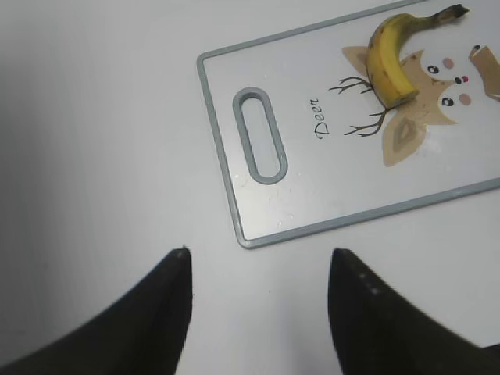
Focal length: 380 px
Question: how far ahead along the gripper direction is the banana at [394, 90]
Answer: 27.5 centimetres.

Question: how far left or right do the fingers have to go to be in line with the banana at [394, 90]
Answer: Right: 13.4 centimetres.

